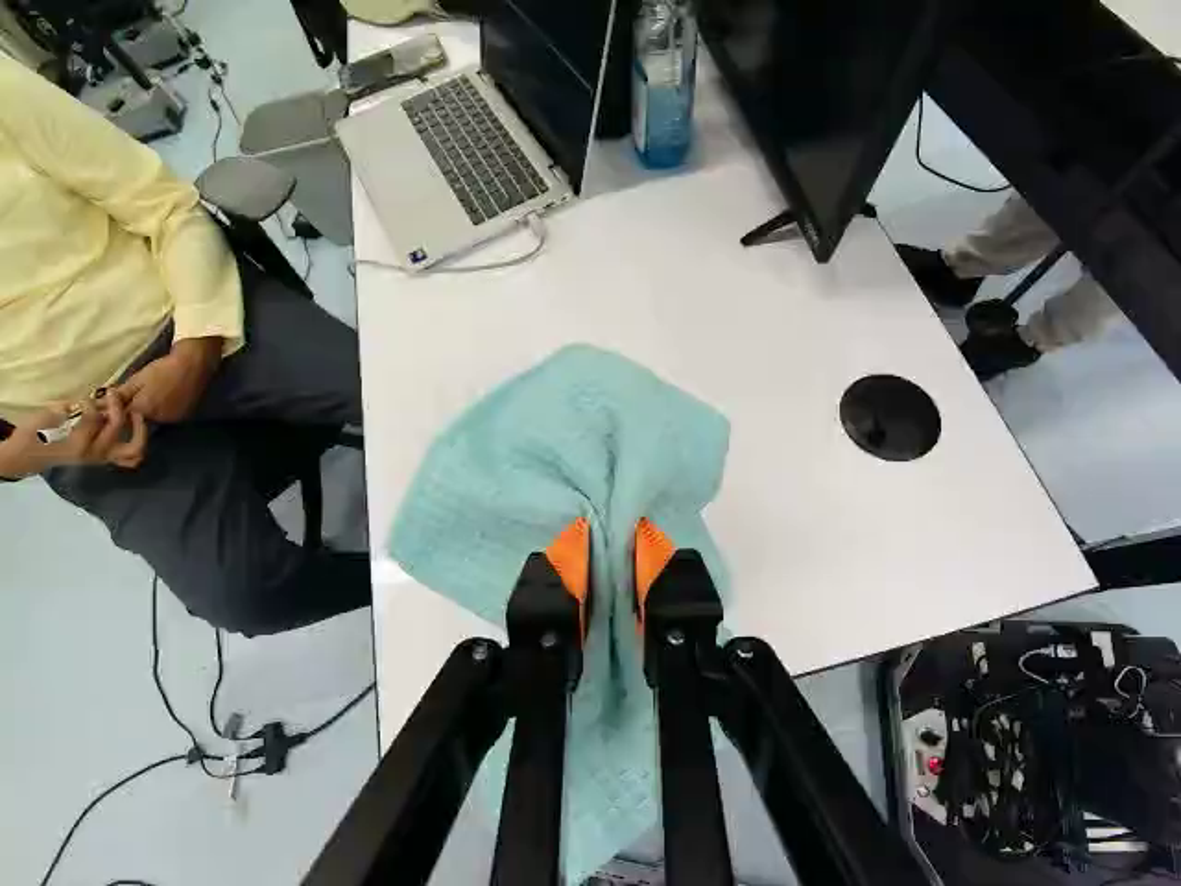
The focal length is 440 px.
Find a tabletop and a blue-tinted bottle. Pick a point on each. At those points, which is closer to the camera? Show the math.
Tabletop: at (796, 574), depth ≈ 36.5 cm
Blue-tinted bottle: at (663, 83), depth ≈ 46.5 cm
Depths: 36.5 < 46.5
Closer to the camera: tabletop
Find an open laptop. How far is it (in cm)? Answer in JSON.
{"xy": [451, 152], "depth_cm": 56.8}
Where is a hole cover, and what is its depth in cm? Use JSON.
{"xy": [888, 419], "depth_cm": 40.7}
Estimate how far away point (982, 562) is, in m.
0.36
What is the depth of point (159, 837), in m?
1.01
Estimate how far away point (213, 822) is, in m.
1.01
